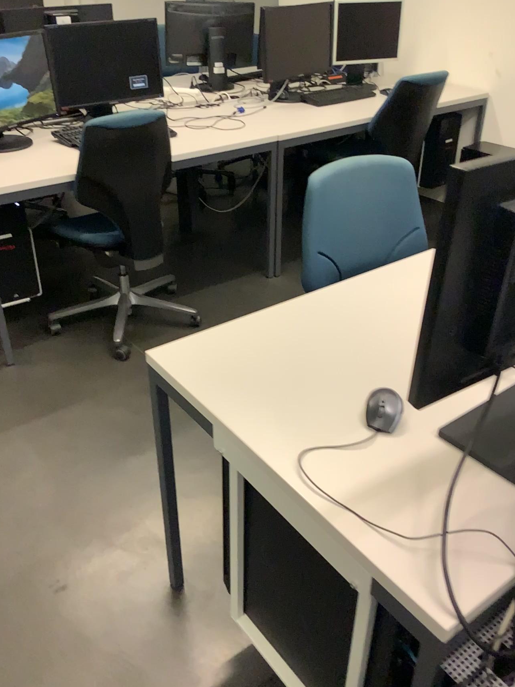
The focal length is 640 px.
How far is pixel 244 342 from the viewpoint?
1.38 m

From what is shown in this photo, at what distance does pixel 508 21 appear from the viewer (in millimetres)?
3516

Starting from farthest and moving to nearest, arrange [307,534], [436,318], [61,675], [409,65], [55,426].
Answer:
[409,65], [55,426], [61,675], [307,534], [436,318]

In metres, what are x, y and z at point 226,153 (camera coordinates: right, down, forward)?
(-0.14, -0.85, 2.81)

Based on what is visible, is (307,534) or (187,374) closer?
(307,534)

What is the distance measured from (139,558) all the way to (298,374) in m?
0.84

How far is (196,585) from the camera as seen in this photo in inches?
67.6

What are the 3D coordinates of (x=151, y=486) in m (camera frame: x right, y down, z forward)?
(-0.34, 0.45, 2.04)

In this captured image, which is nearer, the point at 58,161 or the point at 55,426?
the point at 55,426

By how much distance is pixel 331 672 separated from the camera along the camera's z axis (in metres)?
1.22

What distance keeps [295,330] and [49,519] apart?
102 centimetres

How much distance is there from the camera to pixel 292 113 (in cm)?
332

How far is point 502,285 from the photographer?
2.79 ft

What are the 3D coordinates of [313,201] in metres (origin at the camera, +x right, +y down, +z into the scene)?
(0.15, -0.38, 1.70)

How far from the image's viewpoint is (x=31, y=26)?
3.06 metres

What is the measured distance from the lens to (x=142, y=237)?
2.56 m

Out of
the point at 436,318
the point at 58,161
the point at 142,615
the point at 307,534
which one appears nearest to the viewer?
the point at 436,318

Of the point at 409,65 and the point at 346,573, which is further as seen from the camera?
the point at 409,65

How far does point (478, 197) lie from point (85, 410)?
1885 mm

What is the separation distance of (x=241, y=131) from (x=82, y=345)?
4.12ft

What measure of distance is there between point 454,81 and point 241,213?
154 cm

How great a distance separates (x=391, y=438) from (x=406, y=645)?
331 mm

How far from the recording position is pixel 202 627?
1620 millimetres
